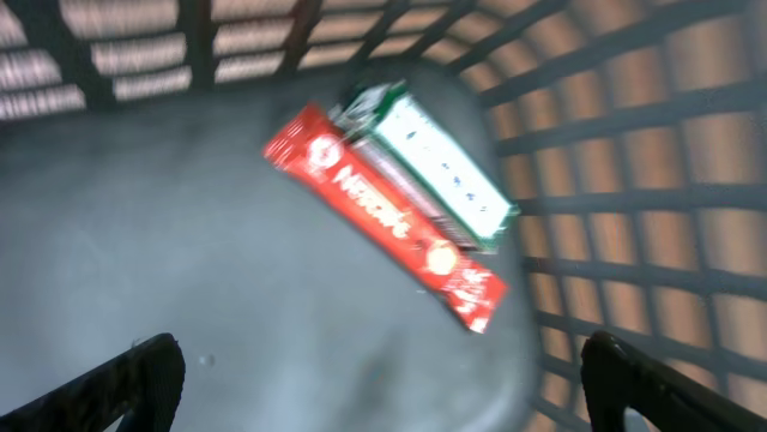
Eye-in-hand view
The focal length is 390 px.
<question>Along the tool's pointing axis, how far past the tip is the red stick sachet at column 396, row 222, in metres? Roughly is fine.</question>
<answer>0.11m more.</answer>
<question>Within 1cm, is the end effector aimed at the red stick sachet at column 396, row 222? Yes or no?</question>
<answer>no</answer>
